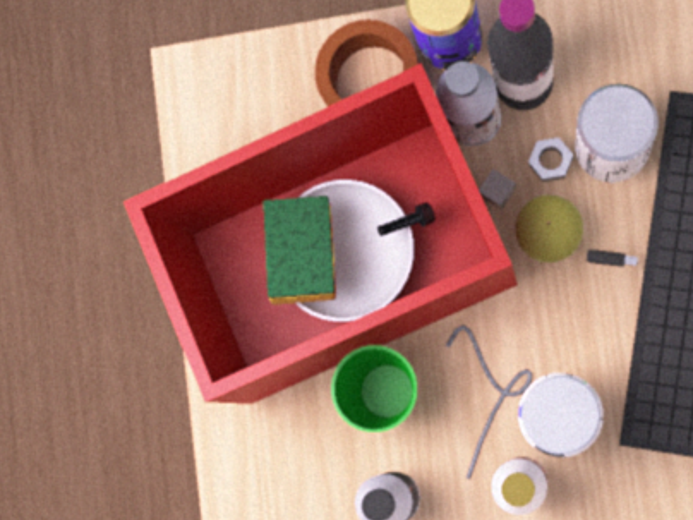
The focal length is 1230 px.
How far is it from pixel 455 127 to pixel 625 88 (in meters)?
0.168

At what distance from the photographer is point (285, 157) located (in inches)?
46.14

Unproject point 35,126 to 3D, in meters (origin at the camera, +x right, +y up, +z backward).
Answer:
(-0.540, 0.232, -2.172)

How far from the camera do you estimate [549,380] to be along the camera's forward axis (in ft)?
3.543

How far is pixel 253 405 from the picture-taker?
127.2 centimetres

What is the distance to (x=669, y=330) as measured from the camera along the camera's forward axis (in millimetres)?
1194

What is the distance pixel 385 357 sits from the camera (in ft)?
3.952

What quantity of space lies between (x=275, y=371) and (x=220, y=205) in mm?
212

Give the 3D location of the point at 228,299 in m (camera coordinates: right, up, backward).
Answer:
(-0.122, -0.041, -1.288)

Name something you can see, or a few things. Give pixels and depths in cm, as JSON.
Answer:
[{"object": "bottle", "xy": [522, 54], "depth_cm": 110.3}, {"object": "nut", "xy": [551, 146], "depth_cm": 123.6}]

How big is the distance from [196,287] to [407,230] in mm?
215

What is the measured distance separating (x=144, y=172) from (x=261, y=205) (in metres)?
0.875

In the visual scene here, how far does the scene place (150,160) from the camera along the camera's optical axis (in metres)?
2.128

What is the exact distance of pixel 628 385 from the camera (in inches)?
47.19

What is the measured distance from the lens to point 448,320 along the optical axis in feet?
4.099
